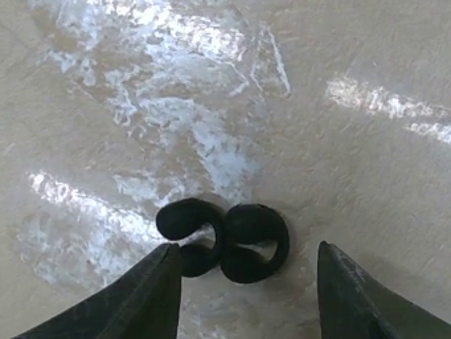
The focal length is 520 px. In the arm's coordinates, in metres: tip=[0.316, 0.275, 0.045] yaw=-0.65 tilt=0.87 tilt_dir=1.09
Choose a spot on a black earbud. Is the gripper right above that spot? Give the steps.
Black earbud: pixel (255, 224)
Where the gripper would land: (262, 244)
Error right in the image ≈ -0.002 m
Error up in the image ≈ 0.006 m
Image right, in the arm's axes = (cos(yaw), sin(yaw)) = (cos(-0.65), sin(-0.65)) = (0.796, -0.605)
Image up, in the arm's axes = (-sin(yaw), cos(yaw)) = (0.605, 0.796)
Move = error right * image right + error up * image up = -0.002 * (0.796, -0.605) + 0.006 * (0.605, 0.796) = (0.002, 0.006) m
Target = tip + move = (0.316, 0.275) + (0.002, 0.006) = (0.318, 0.281) m
Length of the move = sqrt(0.002^2 + 0.006^2) = 0.006 m
Lined up (within 0.02 m)? 0.006 < 0.02, so yes
